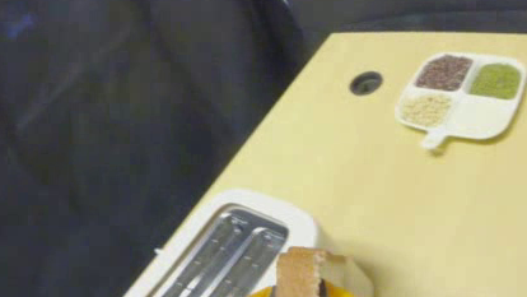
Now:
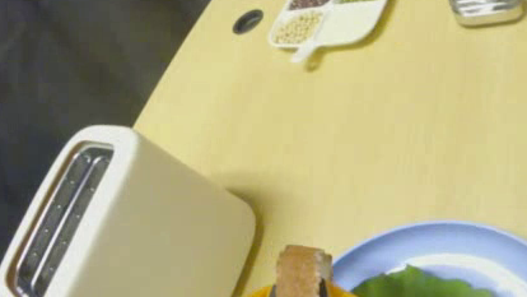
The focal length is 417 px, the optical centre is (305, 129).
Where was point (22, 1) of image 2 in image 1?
[131, 7]
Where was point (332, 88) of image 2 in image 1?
[456, 179]
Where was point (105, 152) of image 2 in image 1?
[270, 224]
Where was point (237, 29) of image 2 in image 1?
[353, 89]
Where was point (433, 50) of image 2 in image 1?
out of view
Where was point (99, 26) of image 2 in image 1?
[205, 47]
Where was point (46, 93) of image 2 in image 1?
[137, 106]
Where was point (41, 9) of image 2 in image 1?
[149, 19]
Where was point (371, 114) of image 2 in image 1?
[492, 212]
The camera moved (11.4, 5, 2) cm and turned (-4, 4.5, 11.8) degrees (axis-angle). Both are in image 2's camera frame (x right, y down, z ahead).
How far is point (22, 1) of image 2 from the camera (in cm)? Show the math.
Match in image 1: (131, 7)
Lens distortion: too large to triangulate
Depth ≈ 62.5 cm
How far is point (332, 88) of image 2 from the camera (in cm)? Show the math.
Match in image 1: (456, 179)
Lens distortion: too large to triangulate
Depth ≈ 45.2 cm
